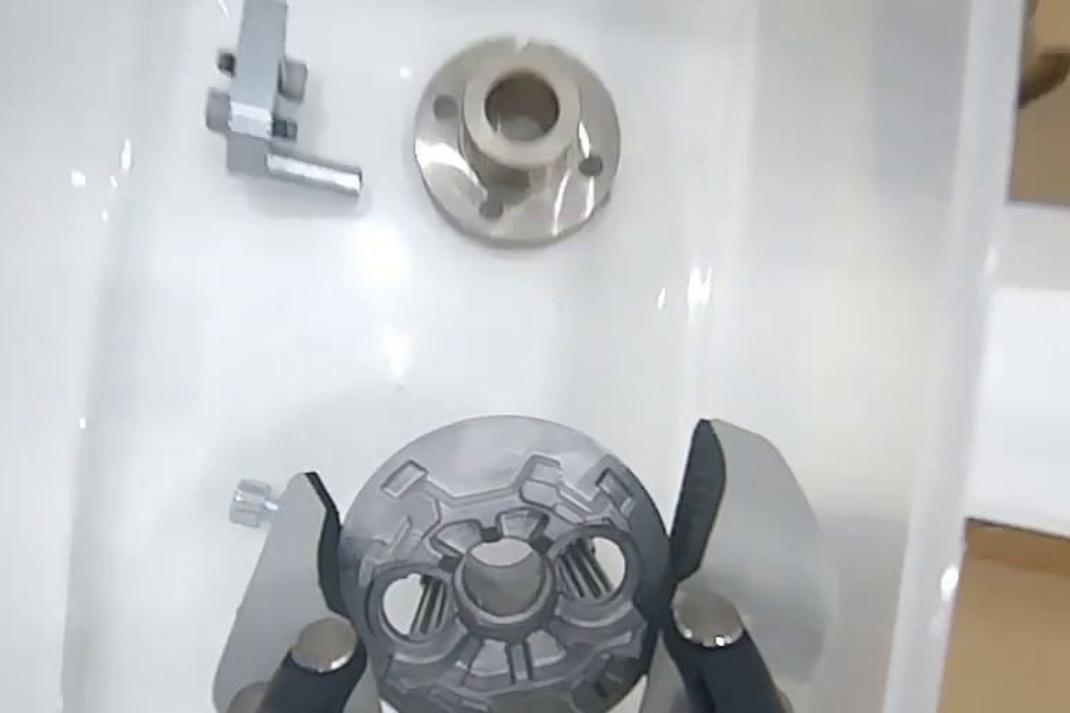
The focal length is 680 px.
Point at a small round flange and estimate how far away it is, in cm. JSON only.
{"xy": [515, 129], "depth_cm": 17.6}
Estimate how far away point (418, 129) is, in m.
0.180
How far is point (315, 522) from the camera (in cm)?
10.7
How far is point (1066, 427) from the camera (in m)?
0.204
